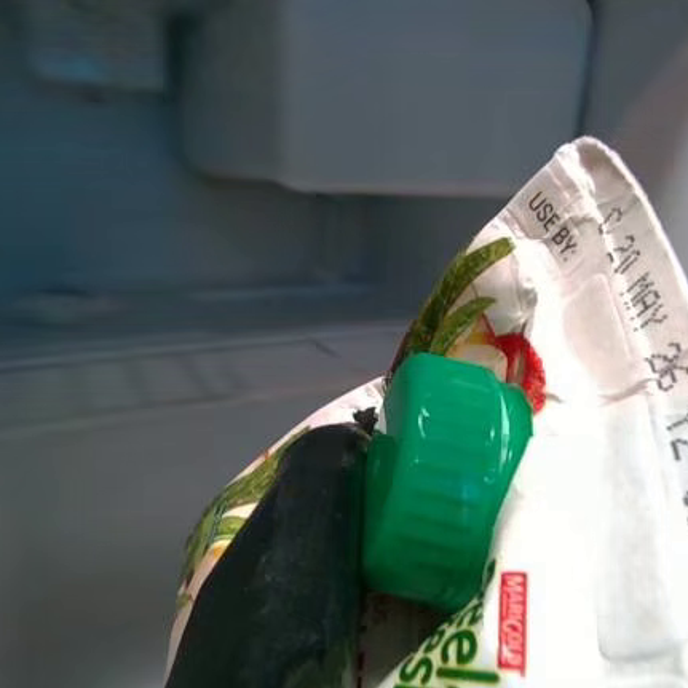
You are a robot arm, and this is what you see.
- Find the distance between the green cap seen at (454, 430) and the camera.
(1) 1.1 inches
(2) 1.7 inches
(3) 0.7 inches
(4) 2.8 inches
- 4
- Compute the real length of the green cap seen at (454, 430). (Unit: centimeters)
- 2.7 centimeters
